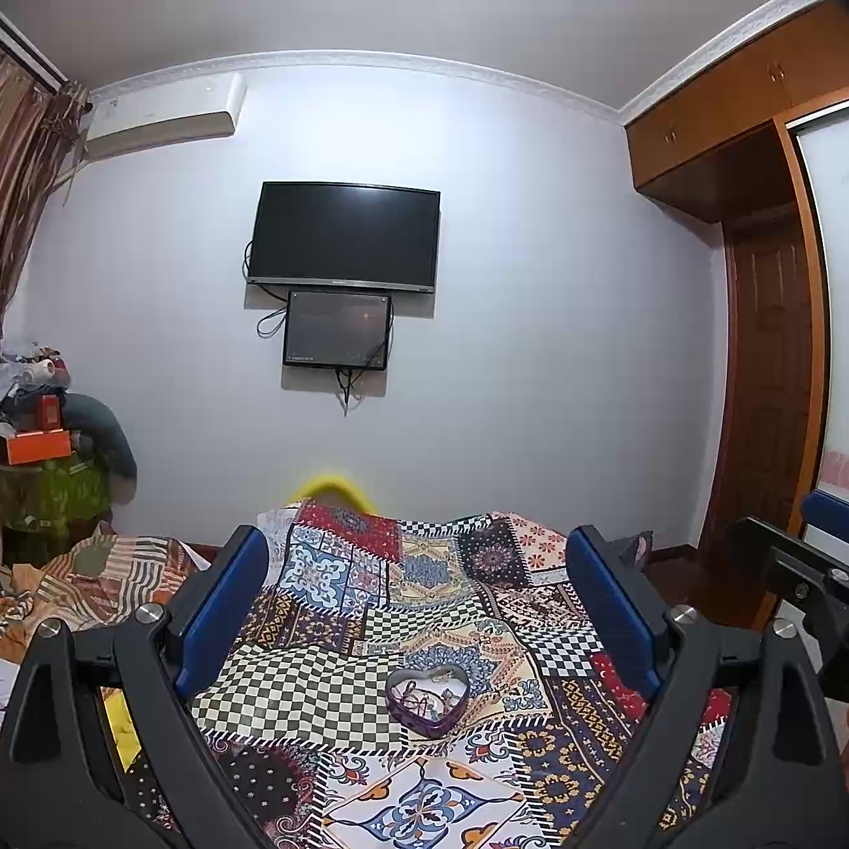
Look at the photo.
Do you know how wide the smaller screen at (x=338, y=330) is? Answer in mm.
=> 398 mm
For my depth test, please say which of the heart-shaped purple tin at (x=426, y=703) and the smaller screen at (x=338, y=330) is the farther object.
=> The smaller screen
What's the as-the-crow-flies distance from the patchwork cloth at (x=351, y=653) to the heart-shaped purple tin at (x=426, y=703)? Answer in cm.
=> 17.4 cm
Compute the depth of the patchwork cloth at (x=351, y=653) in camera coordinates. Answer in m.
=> 0.515 m
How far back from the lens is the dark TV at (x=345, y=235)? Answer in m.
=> 1.401 m
